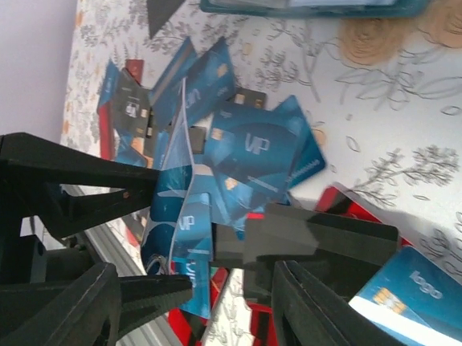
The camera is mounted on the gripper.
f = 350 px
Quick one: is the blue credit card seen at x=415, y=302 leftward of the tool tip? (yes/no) No
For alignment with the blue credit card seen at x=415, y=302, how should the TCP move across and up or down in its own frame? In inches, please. Right 3.6 inches; down 1.8 inches
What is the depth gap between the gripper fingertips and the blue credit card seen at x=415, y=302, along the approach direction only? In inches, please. ~1.3 inches
